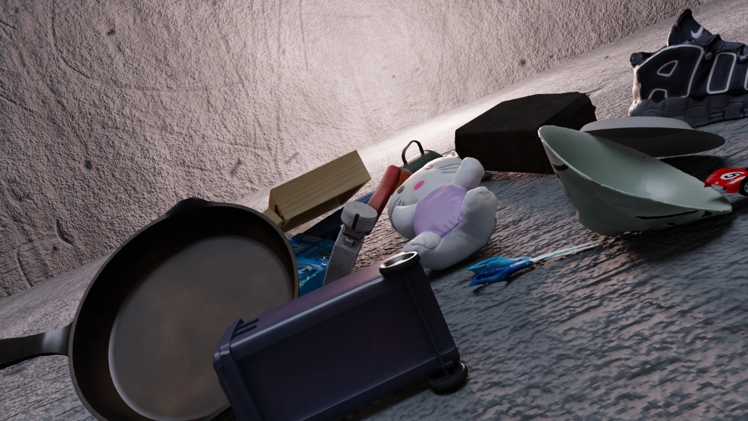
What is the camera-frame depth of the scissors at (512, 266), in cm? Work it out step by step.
Opposite edges: (468, 268), (600, 243)
Real span parallel to the image plane ≈ 12.6 cm
Span in pixels = √((600 - 468)² + (268 - 243)²) = 134 px
Focal length ≈ 540 px
Depth = focal length × real span / span in pixels = 540 × 12.6 / 134 = 50.8 cm
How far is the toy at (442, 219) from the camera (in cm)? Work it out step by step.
Opposite edges: (397, 232), (492, 192)
Real span parallel to the image plane ≈ 12.6 cm
Span in pixels = √((492 - 397)² + (232 - 192)²) = 103 px
Depth = focal length × real span / span in pixels = 540 × 12.6 / 103 = 66.1 cm
